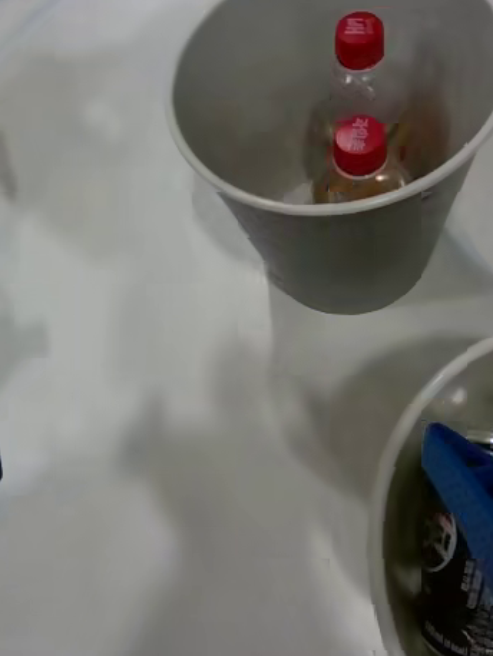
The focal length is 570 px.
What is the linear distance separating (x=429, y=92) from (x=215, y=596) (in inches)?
16.65

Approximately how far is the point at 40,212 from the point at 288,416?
1.205 feet

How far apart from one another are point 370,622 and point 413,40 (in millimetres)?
427

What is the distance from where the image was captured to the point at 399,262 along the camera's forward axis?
412 mm

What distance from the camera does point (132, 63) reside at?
0.680 metres

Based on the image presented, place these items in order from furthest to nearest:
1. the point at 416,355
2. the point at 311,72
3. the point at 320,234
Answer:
the point at 416,355 → the point at 311,72 → the point at 320,234

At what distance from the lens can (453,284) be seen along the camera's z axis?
0.509m

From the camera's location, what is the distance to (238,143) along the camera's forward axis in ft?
1.467

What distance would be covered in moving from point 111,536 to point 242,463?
13.1cm

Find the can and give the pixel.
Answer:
(467,585)

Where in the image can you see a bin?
(394, 514)

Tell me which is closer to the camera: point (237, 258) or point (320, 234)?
point (320, 234)

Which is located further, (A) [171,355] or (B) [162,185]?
(B) [162,185]

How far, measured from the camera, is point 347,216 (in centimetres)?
30.7

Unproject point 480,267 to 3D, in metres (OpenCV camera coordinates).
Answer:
(0.207, -0.055, 0.509)

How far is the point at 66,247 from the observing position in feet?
1.987

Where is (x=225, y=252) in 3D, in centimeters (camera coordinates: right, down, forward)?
(-2.1, -7.6, 56.5)

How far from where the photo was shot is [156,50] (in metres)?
0.680

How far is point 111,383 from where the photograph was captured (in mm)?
542
